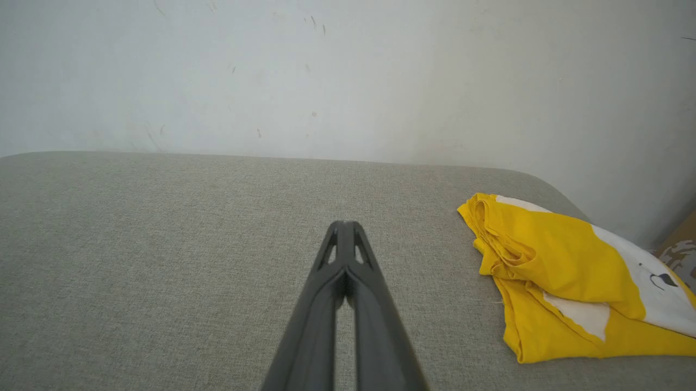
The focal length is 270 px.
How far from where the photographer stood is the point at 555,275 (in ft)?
0.75

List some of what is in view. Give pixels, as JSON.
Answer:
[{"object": "garment", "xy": [549, 255]}]

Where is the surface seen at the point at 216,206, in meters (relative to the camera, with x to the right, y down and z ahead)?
(-0.158, 0.015, 0.326)

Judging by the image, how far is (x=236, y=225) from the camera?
29.8cm

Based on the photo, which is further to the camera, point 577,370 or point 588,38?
point 588,38

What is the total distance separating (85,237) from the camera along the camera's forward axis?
274 mm

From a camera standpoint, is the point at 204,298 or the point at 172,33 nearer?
the point at 204,298

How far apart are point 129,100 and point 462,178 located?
694 mm

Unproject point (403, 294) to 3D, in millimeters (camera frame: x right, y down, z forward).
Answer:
(50, 89, 235)

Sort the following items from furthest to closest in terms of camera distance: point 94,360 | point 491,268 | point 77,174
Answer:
point 77,174 → point 491,268 → point 94,360

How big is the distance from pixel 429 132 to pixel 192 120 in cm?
51.2

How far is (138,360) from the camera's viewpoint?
185mm

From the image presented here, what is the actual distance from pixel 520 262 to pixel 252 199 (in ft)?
0.97

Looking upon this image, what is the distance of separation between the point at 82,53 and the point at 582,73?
0.97m

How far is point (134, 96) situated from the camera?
0.56 m

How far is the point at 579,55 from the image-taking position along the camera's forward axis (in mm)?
459

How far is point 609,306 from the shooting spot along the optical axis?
0.752 ft

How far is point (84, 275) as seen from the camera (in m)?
0.23
